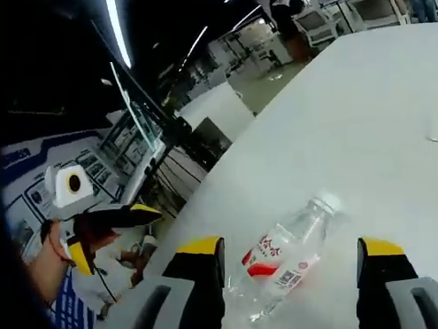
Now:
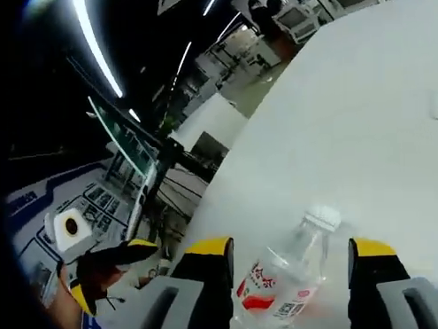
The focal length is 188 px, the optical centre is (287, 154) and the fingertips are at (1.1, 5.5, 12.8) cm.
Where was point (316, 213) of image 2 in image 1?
[322, 198]
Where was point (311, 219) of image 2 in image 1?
[316, 202]
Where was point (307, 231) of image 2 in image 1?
[311, 214]
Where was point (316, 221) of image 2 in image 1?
[321, 204]
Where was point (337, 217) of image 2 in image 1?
[337, 204]
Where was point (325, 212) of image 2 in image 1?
[328, 199]
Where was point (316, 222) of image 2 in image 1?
[321, 205]
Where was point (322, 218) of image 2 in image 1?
[326, 203]
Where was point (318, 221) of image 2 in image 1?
[323, 204]
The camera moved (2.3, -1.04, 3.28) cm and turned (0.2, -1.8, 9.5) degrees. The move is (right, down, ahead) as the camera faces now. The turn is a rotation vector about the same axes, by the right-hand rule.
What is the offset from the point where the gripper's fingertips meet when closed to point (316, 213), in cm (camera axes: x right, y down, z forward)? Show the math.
In image 1: (322, 198)
Lens distortion: small
With the camera's turn undone = (322, 198) rotated by (-0.2, 1.8, -9.5) degrees = (335, 192)
Shift in y = 192 - 213 = -21 px
Pixels from centre = 192 - 154 = 38 px
Depth = (focal length · move down - pixels from centre · move ahead) / shift = (188 · (-1.04) - 38 · 3.28) / (-21) = (-195.52 - 124.64) / (-21) = -320.16 / (-21) = 15.2 cm
Right of the camera ≈ 2.5 cm
Down from the camera ≈ 5.0 cm
Offset = (right, down, depth) - fingertips = (2.5, 5.0, 15.2) - (1.1, 5.5, 12.8) = (1.4, -0.5, 2.4) cm
Between the fingers? no
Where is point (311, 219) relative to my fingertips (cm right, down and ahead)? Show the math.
In image 1: (316, 202)
Lens distortion: small
With the camera's turn undone = (316, 202) rotated by (-0.2, 1.8, -9.5) degrees = (330, 197)
Shift in y = 197 - 219 = -22 px
Pixels from centre = 197 - 154 = 43 px
Depth = (focal length · move down - pixels from centre · move ahead) / shift = (188 · (-1.04) - 43 · 3.28) / (-22) = (-195.52 - 141.04) / (-22) = -336.56 / (-22) = 15.3 cm
Right of the camera ≈ 2.0 cm
Down from the camera ≈ 5.6 cm
Offset = (right, down, depth) - fingertips = (2.0, 5.6, 15.3) - (1.1, 5.5, 12.8) = (0.9, 0.1, 2.5) cm
Between the fingers? no
